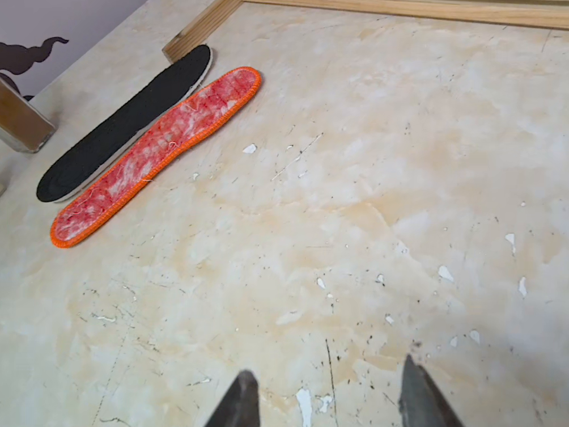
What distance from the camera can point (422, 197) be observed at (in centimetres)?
25.2

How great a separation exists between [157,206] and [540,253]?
0.302m

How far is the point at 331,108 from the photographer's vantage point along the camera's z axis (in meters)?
0.335

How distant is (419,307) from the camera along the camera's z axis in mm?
219

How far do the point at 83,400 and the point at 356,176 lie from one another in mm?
233

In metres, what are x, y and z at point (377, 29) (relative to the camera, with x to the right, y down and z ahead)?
(0.097, -0.178, 0.369)

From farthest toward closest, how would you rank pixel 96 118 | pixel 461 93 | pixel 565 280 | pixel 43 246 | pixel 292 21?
1. pixel 96 118
2. pixel 292 21
3. pixel 43 246
4. pixel 461 93
5. pixel 565 280

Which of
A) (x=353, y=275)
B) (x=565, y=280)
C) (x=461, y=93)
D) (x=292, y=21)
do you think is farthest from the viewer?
(x=292, y=21)

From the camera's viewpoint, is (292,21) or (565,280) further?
(292,21)

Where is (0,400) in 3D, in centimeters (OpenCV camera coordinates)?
(-19.9, 12.2, 31.4)

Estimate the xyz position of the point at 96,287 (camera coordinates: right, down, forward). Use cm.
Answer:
(-14.8, 5.3, 33.6)

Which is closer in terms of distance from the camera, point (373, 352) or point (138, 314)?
point (373, 352)

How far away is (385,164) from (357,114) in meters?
0.060

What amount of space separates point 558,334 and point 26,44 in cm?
77.4

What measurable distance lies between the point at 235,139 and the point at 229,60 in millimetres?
135

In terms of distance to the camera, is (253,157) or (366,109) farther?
(253,157)

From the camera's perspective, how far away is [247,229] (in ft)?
0.988

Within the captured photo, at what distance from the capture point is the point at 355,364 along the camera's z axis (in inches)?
8.62

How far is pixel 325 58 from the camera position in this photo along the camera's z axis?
378mm

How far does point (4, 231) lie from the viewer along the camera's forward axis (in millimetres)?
436

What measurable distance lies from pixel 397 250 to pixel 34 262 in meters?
0.332

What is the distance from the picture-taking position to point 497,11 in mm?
294

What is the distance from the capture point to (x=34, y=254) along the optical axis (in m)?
0.394
